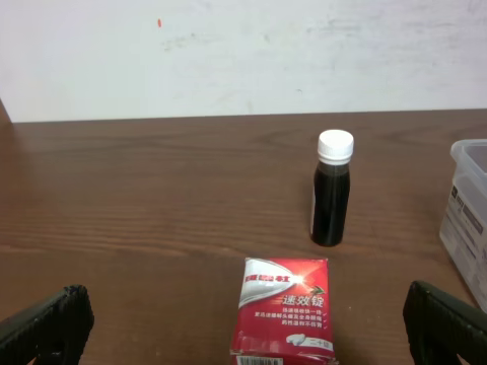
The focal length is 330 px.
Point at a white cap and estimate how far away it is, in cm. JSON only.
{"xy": [335, 140], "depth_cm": 27.4}
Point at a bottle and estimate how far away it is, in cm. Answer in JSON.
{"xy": [331, 175], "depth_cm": 28.8}
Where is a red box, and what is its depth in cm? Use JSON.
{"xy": [283, 329], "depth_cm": 19.7}
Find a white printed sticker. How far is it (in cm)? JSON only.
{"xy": [479, 258], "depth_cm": 26.3}
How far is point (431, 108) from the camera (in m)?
0.56
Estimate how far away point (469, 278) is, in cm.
27.6
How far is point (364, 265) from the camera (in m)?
0.31
